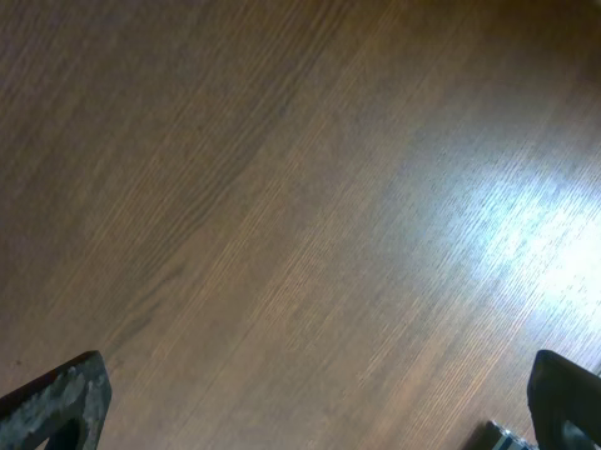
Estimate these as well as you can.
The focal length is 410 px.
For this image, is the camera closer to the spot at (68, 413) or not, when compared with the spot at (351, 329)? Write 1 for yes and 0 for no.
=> 1
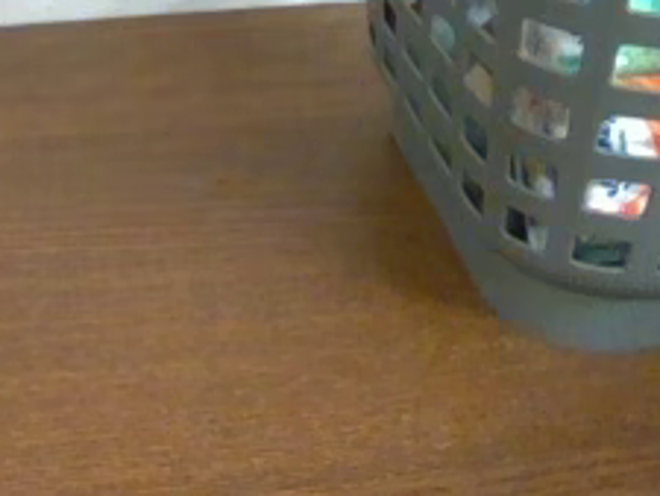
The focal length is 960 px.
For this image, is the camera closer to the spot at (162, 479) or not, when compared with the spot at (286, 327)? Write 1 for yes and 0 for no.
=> 1
